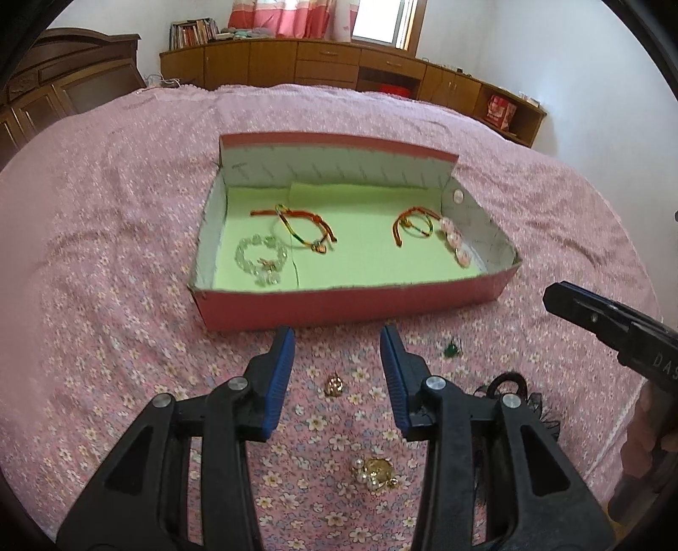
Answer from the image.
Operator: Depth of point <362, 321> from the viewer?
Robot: 7.5 inches.
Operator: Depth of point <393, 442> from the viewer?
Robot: 5.4 inches.
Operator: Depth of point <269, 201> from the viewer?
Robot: 10.5 inches.
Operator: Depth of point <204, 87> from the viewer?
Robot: 58.6 inches.
